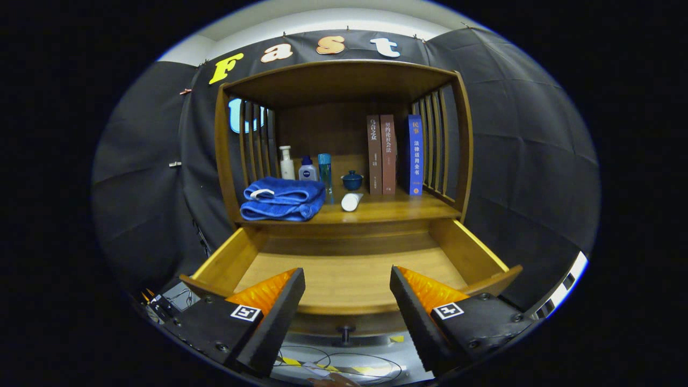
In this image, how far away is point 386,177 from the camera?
1.672ft

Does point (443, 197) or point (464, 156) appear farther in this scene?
point (443, 197)

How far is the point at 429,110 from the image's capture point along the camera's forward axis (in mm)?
439

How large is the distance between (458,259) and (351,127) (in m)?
0.607

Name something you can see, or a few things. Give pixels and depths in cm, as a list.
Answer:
- open wooden cabinet [344,80]: 36.8 cm
- drawer [349,279]: 32.7 cm
- blue book [414,155]: 46.1 cm

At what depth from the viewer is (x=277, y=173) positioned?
60.8cm

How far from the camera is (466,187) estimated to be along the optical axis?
1.023 ft

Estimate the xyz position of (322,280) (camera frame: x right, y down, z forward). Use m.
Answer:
(-0.051, 0.187, 0.325)

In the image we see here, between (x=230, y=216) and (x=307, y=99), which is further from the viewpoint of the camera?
(x=307, y=99)

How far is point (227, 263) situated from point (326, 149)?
556 millimetres

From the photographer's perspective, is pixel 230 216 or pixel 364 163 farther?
pixel 364 163

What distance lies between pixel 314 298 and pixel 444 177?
0.445m

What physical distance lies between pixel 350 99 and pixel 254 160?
0.422 meters

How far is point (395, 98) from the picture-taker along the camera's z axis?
0.528m

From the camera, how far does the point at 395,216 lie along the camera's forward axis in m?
0.356

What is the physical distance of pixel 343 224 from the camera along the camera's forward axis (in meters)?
0.347

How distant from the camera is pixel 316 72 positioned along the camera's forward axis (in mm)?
303

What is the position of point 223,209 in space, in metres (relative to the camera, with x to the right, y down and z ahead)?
(-0.857, 0.069, 1.007)
